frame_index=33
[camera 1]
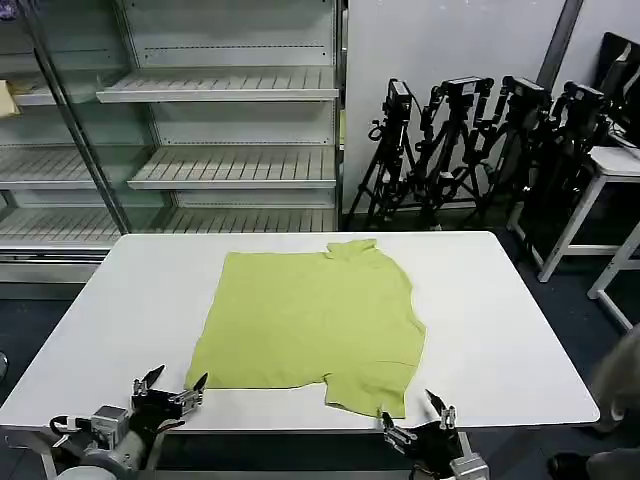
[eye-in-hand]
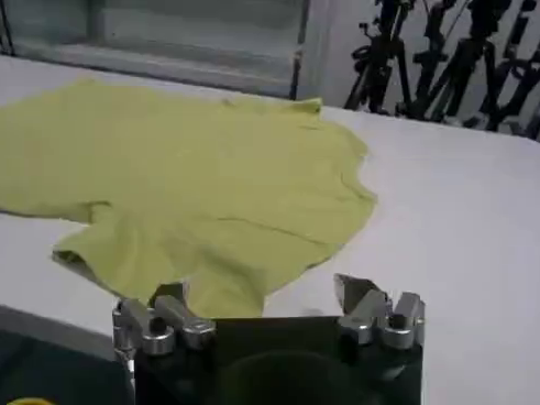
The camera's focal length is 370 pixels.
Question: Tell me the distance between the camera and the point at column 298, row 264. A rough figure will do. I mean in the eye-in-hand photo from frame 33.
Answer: Looks like 28 centimetres.

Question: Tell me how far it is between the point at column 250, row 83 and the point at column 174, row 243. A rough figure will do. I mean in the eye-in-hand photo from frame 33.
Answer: My estimate is 93 centimetres.

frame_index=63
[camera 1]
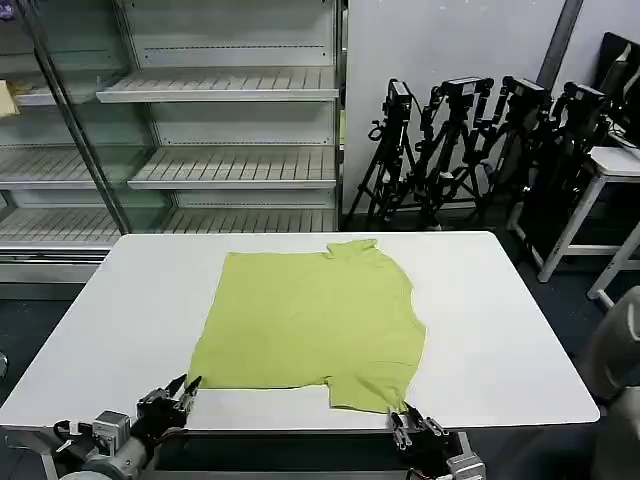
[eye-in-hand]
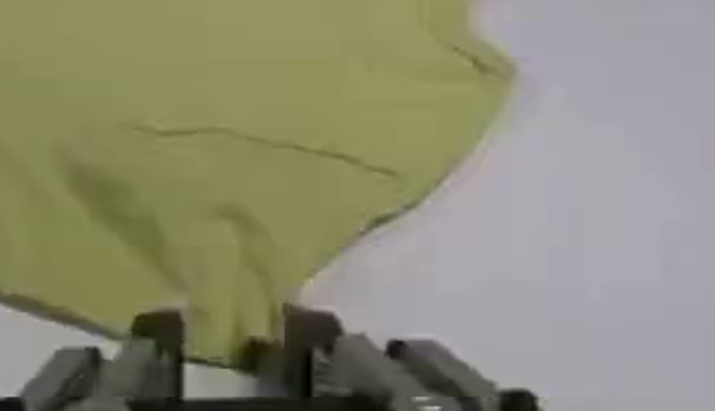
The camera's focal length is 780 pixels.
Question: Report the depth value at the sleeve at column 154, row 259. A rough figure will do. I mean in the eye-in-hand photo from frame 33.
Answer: The sleeve at column 154, row 259 sits about 26 centimetres away.

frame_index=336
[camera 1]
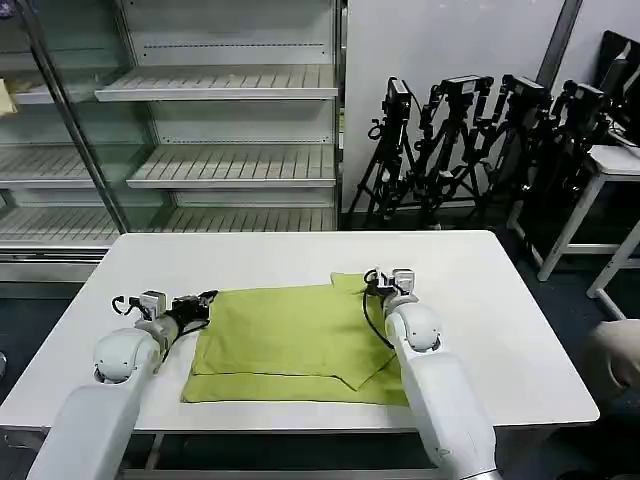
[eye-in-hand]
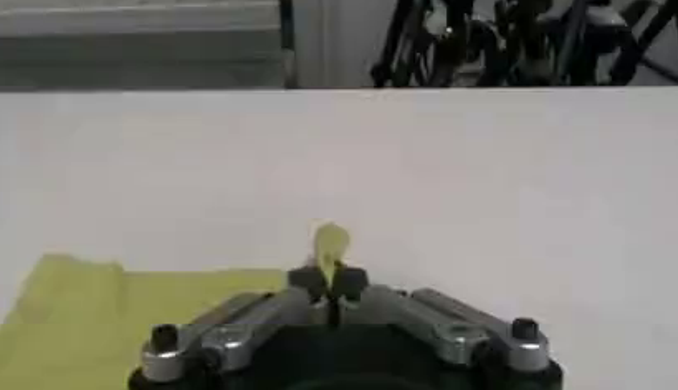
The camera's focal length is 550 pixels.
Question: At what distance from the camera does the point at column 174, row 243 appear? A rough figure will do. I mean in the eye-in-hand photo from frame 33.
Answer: Roughly 28 centimetres.

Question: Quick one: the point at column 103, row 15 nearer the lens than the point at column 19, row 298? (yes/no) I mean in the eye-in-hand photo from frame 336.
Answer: No

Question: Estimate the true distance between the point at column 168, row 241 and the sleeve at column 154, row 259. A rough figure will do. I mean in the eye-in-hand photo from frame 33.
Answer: roughly 2 centimetres

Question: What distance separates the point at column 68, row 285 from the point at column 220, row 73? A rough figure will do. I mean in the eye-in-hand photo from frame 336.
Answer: Around 104 centimetres, point to point.

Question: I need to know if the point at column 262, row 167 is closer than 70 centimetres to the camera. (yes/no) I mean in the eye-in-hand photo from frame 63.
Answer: Yes

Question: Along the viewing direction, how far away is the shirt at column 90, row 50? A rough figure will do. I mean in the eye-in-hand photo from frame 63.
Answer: Roughly 36 centimetres from the viewpoint.

